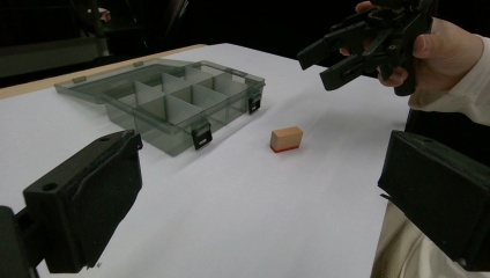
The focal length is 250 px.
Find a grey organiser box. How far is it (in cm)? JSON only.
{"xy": [173, 100], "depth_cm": 30.8}
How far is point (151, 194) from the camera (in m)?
0.234
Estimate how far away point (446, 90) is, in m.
0.294
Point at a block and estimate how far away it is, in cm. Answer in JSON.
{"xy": [287, 136], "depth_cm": 29.7}
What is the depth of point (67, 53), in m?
1.186
